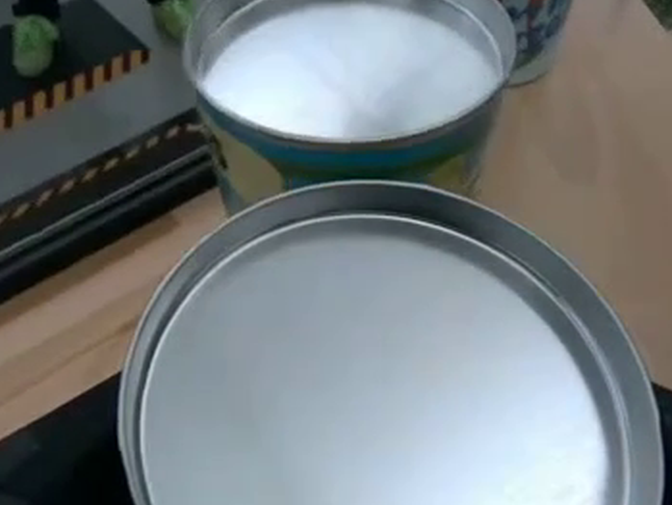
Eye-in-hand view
the spot at pixel (507, 68) observed depth (cm): 12.7
additional distance the spot at pixel (586, 49) beyond the spot at pixel (501, 388) (cm): 21.2
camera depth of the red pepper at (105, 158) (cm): no red pepper in view
the spot at pixel (476, 403) distance from the can at (387, 432) (cm): 1.3
